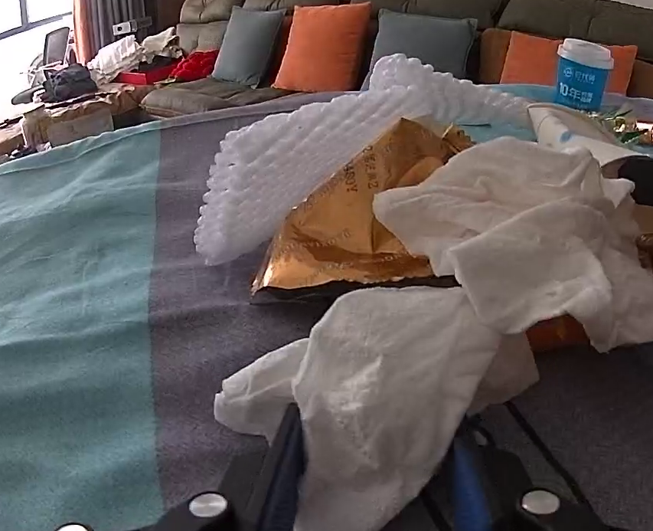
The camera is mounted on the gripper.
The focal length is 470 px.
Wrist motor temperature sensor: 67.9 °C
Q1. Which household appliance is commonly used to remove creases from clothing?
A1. An iron

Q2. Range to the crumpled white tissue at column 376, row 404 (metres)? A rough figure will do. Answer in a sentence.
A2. The z-distance from the camera to the crumpled white tissue at column 376, row 404 is 0.10 m.

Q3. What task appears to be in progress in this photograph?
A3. Clearing up tissues and packaging

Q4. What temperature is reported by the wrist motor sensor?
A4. The wrist motor temperature sensor reports 67.9 °C.

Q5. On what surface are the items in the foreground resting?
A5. A striped teal and grey cloth

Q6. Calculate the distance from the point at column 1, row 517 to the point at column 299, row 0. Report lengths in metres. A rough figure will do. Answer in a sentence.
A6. The distance separating the point at column 1, row 517 and the point at column 299, row 0 is roughly 2.35 m.

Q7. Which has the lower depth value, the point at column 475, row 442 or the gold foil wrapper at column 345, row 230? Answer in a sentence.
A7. From the camera's viewpoint, the closer of the point at column 475, row 442 and the gold foil wrapper at column 345, row 230 is the point at column 475, row 442.

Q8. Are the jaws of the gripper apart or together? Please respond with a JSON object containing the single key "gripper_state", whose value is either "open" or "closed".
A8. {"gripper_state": "open"}

